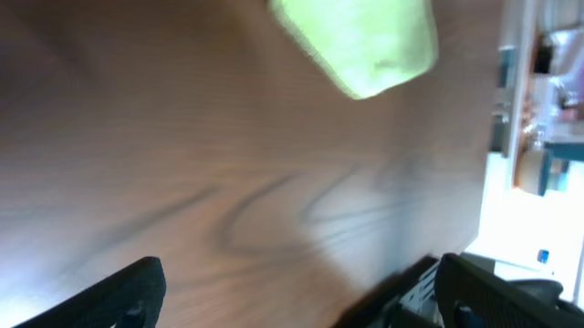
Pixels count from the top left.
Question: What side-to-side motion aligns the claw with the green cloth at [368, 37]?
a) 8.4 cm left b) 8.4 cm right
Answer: b

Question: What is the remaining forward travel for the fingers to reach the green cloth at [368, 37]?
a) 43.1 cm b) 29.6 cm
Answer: b

